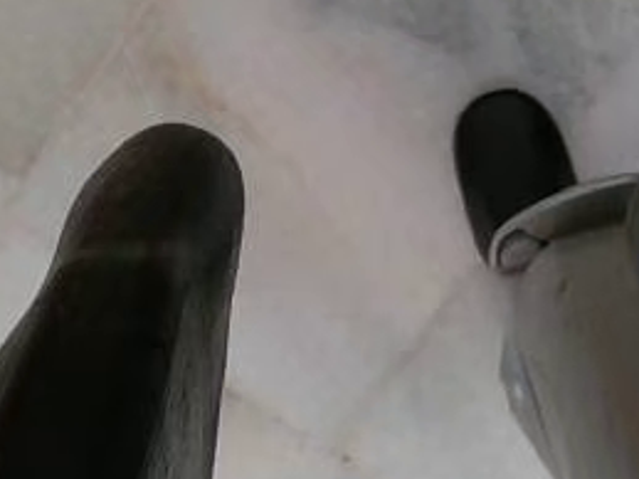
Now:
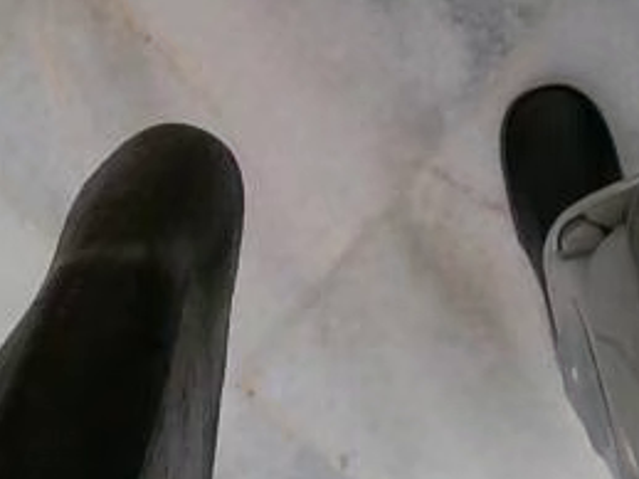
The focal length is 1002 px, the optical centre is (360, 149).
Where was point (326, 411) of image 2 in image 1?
[423, 473]
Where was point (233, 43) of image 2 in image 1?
[309, 107]
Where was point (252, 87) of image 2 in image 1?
[331, 151]
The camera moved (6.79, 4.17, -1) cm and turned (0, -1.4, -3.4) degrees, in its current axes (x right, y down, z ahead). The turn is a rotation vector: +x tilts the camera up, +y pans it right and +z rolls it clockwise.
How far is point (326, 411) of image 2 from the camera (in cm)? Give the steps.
Same point in image 1: (423, 473)
Lens distortion: small
Corrected for the turn = (423, 473) rotated by (0, 1.4, 3.4) degrees = (428, 477)
Parallax in x = 428 - 326 = 102 px
Pixels from centre = 428 - 360 = 68 px
Depth = (focal length · move right - pixels from centre · move ahead) / parallax = (1002 · 6.79 - 68 · (-1)) / 102 = (6803.58 - (-68)) / 102 = 6871.58 / 102 = 67.4 cm
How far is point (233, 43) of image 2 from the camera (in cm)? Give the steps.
Same point in image 1: (309, 107)
Lens distortion: small
Corrected for the turn = (309, 107) rotated by (0, 1.4, 3.4) degrees = (336, 105)
Parallax in x = 336 - 233 = 103 px
Pixels from centre = 336 - 360 = -24 px
Depth = (focal length · move right - pixels from centre · move ahead) / parallax = (1002 · 6.79 - (-24) · (-1)) / 103 = (6803.58 - 24) / 103 = 6779.58 / 103 = 65.8 cm
